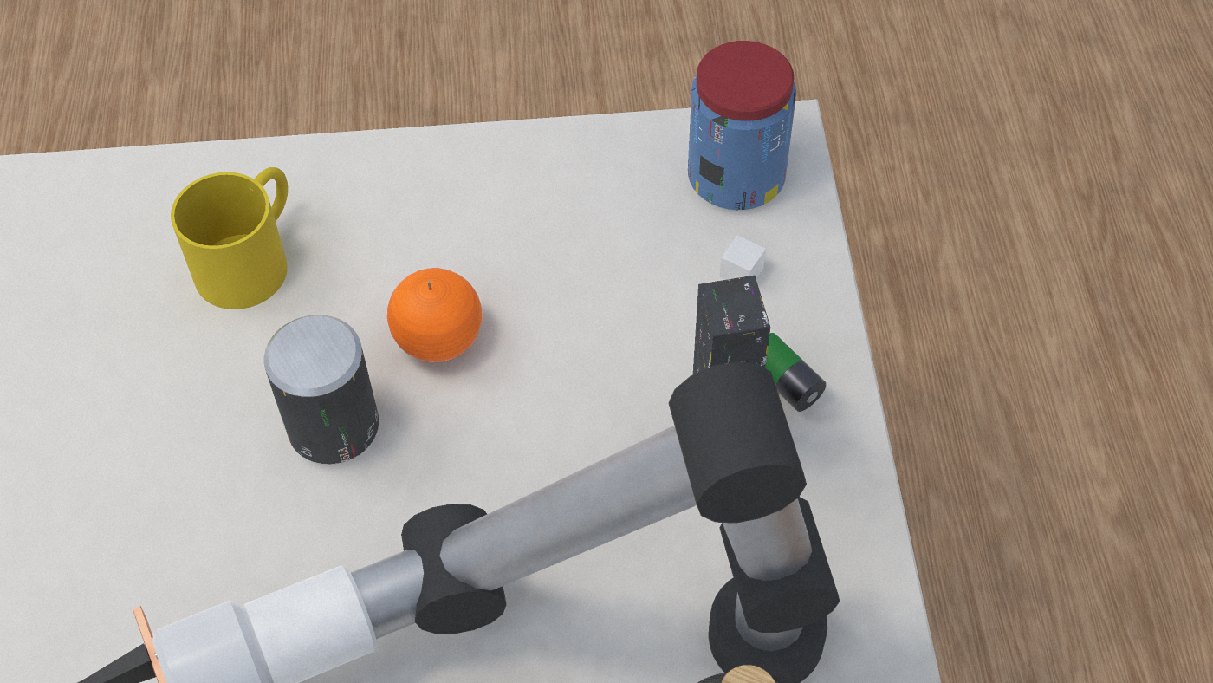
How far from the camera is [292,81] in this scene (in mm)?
2546

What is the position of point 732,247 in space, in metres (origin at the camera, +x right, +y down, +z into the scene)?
(0.107, -0.080, 1.367)

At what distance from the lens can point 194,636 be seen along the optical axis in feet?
3.538

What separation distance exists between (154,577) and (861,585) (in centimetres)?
53.9

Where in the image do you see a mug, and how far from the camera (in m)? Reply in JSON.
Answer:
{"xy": [229, 221], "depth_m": 1.393}

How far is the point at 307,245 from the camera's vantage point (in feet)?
4.618

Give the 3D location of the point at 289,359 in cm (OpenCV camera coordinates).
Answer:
(-23.8, 1.3, 120.8)

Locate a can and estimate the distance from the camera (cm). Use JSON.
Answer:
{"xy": [322, 388], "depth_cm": 119.4}

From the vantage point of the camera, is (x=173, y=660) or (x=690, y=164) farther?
(x=690, y=164)

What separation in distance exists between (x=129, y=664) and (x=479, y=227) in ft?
1.656

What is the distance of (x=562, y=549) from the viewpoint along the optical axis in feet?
3.420

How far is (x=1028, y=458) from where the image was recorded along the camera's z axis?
7.046 ft

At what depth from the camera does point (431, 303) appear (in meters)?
1.285

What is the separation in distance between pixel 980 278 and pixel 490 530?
139.5 centimetres

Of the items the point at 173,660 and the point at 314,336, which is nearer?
the point at 173,660

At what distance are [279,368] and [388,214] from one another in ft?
0.869

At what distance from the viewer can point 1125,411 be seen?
2.187 metres

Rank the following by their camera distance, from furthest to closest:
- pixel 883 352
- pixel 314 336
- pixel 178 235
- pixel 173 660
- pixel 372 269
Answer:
pixel 883 352
pixel 372 269
pixel 178 235
pixel 314 336
pixel 173 660

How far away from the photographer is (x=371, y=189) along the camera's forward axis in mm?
1443
